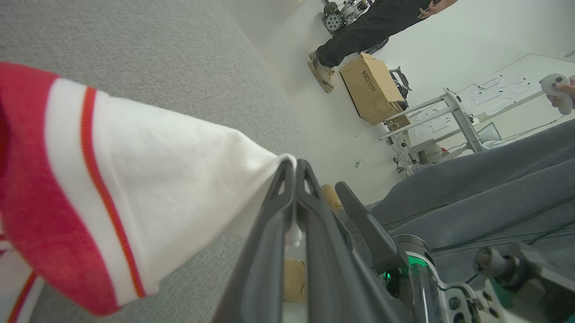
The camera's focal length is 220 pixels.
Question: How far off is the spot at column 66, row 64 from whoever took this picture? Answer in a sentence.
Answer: It's 15.1 centimeters away.

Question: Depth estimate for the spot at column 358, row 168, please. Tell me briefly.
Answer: Roughly 156.0 centimeters.

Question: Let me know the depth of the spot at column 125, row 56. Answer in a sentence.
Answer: The spot at column 125, row 56 sits about 19.0 centimeters away.

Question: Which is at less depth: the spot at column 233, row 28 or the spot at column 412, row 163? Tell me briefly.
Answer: the spot at column 233, row 28

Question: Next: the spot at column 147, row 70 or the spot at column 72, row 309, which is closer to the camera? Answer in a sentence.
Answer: That's the spot at column 72, row 309.

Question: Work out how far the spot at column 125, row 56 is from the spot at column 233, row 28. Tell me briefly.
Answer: approx 22.8 centimeters

